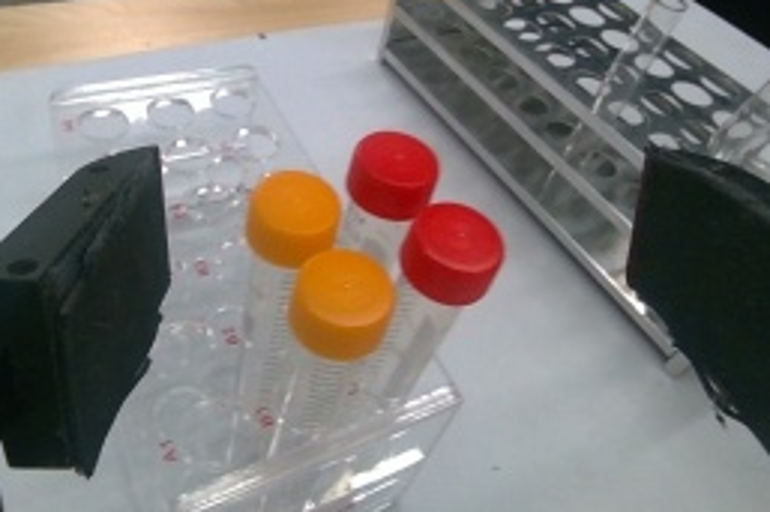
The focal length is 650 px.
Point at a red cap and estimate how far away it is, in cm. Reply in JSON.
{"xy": [453, 244], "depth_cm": 13.4}
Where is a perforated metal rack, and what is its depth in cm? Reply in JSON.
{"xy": [507, 34], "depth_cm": 31.7}
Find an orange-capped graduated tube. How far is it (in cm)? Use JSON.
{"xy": [295, 205], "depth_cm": 14.3}
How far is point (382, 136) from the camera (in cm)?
15.5
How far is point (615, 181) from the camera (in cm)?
28.0
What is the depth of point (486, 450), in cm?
23.7
